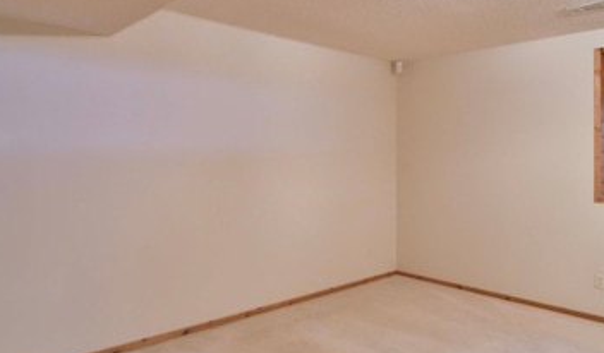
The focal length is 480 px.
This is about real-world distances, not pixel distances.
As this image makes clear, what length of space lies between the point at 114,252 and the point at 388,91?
127 inches

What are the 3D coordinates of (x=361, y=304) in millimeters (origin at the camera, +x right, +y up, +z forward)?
(553, -1163, 4242)

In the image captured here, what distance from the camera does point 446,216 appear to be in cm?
473

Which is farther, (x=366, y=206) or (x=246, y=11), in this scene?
(x=366, y=206)

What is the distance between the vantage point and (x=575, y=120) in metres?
3.75

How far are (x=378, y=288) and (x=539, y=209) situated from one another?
5.64 feet

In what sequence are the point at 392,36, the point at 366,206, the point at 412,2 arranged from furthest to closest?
1. the point at 366,206
2. the point at 392,36
3. the point at 412,2

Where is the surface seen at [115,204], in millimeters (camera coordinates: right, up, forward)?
(-1229, -198, 3336)

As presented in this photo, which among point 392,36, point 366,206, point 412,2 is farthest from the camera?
point 366,206

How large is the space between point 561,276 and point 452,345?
1.36 metres

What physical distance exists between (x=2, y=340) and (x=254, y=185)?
6.44 feet

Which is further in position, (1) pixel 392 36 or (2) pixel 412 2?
(1) pixel 392 36

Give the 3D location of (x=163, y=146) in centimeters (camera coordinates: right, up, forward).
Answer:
(-96, 21, 353)

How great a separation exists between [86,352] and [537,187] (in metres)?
3.71

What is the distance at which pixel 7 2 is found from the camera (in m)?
2.66

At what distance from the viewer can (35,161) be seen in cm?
304

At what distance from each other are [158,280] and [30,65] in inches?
62.5

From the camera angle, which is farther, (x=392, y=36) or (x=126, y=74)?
(x=392, y=36)

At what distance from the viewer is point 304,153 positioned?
440 cm

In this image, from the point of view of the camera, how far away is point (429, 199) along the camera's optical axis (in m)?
4.90

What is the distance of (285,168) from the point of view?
168 inches

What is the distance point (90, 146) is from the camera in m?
3.23

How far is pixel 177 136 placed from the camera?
141 inches
